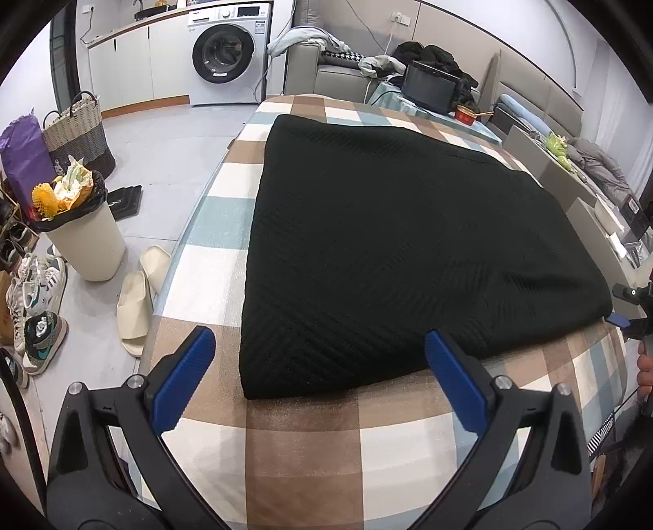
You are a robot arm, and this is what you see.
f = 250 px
> Camera distance of point 463,168? Round it.
about 16 inches
> Is the camera closer to point 193,116 than to point 329,224? (Y/N)
N
> Which is at less depth: point 367,72 or point 187,219?
point 187,219
> Determine whether point 304,83 is positioned at a distance of less than 160 inches from the camera. (Y/N)
Y
> What distance is point 143,274 from the camera at? Round it.
about 30 inches
> What is the true 3D distance from point 367,72 to point 193,116? Round it.
about 60 inches
